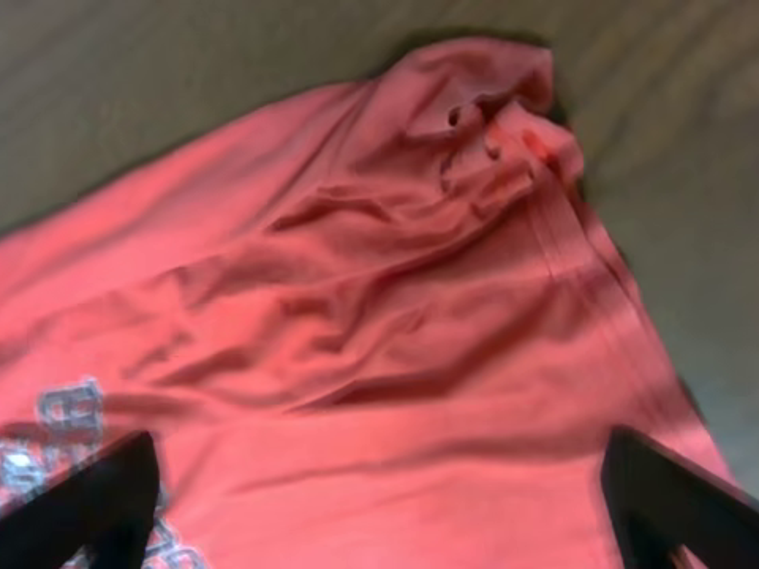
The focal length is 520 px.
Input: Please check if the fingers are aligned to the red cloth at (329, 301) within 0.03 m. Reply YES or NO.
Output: NO.
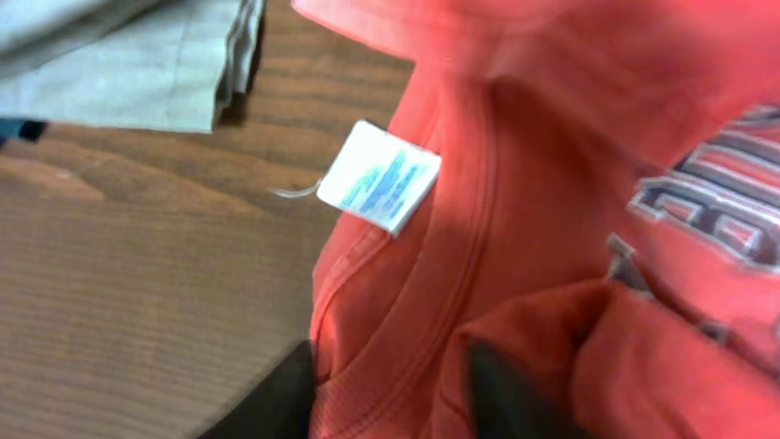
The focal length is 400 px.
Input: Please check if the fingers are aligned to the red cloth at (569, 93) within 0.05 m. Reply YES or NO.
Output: NO.
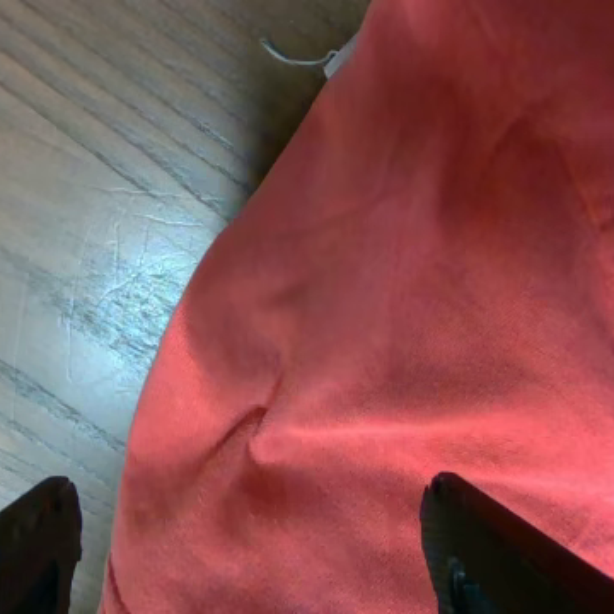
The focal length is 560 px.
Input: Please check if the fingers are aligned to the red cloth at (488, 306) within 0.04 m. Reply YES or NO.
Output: NO.
